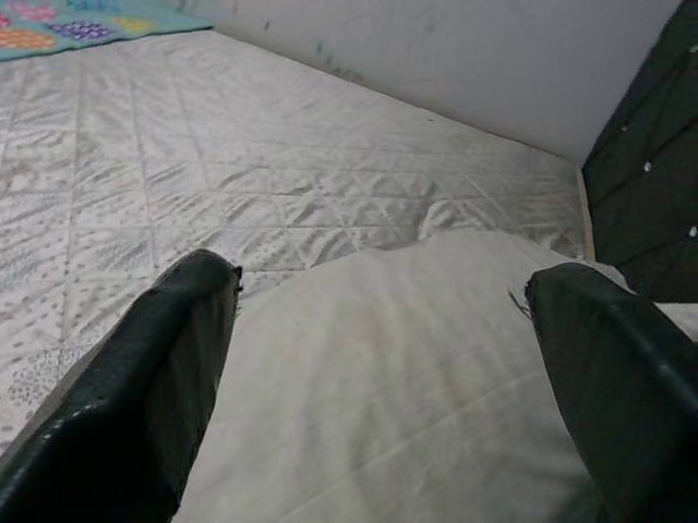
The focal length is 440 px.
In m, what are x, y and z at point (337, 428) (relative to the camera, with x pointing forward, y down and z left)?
(0.269, 0.104, 0.008)

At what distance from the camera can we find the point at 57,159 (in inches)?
27.28

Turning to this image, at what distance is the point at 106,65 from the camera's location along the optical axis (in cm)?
102.4

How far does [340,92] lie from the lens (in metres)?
1.248

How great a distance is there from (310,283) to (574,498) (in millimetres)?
250

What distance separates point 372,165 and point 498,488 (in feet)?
2.445

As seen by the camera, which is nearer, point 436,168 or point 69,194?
point 69,194

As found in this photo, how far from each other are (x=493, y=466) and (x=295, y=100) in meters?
1.015

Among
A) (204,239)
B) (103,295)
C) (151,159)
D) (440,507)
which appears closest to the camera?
(440,507)

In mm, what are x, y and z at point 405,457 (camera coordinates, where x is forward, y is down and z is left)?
(265, 119, -33)

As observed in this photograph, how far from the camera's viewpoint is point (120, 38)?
118.0cm

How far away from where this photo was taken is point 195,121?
904 mm

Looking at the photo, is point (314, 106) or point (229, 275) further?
point (314, 106)

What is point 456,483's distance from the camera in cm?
26.3

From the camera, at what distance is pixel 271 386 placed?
0.288 metres

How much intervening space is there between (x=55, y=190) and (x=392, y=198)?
1.787ft

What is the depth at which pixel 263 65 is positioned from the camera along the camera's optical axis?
1.274 meters

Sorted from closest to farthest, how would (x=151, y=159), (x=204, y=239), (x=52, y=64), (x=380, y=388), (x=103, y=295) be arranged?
(x=380, y=388) < (x=103, y=295) < (x=204, y=239) < (x=151, y=159) < (x=52, y=64)

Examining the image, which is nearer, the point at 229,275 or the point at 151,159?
the point at 229,275

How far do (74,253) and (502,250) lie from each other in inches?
20.02

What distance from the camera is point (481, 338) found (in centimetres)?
34.6

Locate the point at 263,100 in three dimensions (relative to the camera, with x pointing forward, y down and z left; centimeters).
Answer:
(106.9, -37.7, 21.0)

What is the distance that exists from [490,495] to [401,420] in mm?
67
